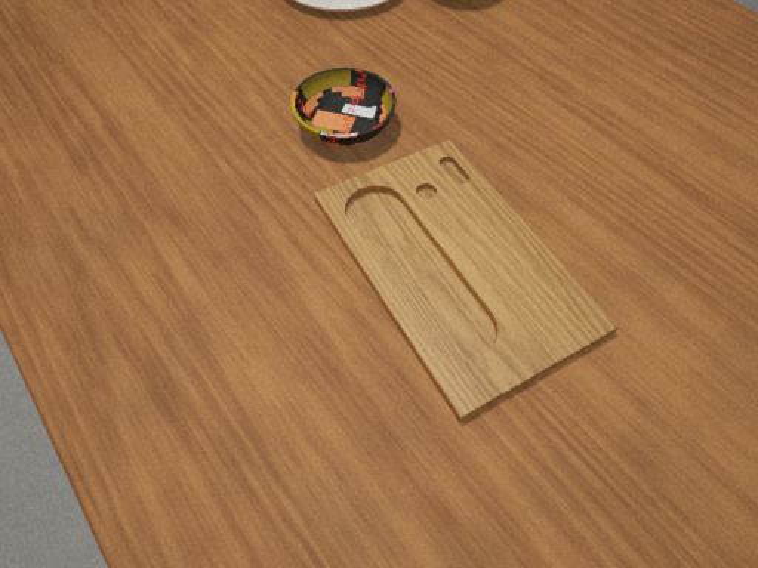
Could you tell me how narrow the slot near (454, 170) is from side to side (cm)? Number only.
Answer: 1.3
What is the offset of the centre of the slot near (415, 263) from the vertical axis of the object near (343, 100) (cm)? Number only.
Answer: 15.2
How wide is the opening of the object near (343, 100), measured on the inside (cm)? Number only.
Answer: 7.6
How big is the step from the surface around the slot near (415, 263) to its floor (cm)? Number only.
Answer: 0.7
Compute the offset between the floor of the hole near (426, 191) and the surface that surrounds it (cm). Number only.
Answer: 0.5
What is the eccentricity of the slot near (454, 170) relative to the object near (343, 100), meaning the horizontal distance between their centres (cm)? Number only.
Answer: 10.2
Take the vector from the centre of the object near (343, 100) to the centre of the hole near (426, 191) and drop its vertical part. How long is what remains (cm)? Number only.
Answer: 10.1
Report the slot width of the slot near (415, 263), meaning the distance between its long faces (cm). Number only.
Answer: 4.4
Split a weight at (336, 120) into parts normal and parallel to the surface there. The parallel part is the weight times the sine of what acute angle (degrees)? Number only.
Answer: 0
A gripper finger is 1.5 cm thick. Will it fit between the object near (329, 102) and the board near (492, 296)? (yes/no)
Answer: Yes
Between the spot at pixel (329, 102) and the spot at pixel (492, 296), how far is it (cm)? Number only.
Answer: 22.1
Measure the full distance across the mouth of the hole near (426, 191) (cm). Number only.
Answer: 1.5
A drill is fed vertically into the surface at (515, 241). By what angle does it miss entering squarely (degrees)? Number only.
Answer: 0
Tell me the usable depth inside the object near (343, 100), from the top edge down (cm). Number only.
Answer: 2.1
